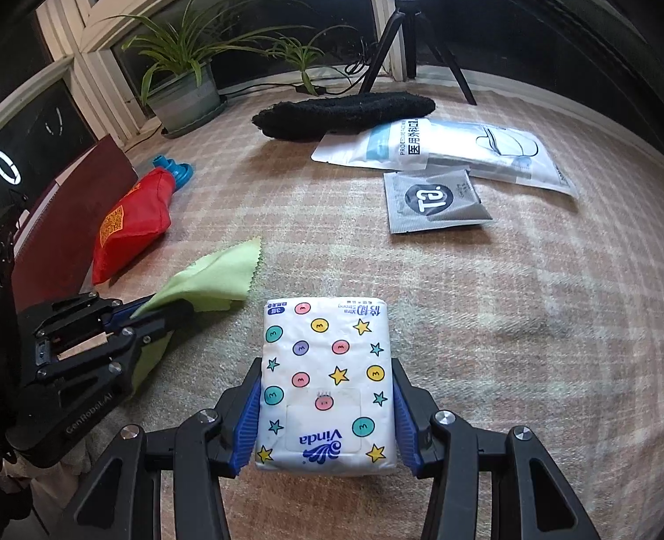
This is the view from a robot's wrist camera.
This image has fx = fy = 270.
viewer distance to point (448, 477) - 5 centimeters
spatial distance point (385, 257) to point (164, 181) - 24 centimeters
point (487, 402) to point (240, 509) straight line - 14 centimeters
